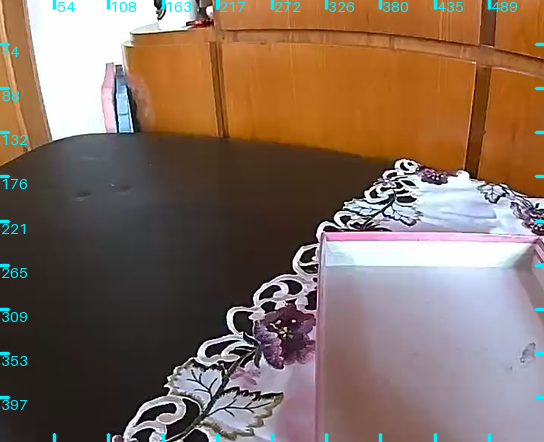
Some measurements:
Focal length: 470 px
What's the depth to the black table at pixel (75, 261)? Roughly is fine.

44 centimeters

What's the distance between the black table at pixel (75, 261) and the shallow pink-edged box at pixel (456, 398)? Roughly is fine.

36 centimeters

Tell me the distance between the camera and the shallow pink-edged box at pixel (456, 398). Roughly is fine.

25 centimeters

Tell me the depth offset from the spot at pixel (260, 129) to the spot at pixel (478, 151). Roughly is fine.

-16 centimeters

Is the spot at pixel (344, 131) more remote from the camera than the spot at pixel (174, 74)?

no

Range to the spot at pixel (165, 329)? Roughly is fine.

33 centimeters

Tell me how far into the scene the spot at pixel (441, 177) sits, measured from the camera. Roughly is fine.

53 centimeters

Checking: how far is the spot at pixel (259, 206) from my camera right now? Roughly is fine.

50 centimeters

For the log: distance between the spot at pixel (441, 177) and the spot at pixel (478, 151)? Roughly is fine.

8 centimeters

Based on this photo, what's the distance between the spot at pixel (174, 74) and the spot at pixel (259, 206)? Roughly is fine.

39 centimeters

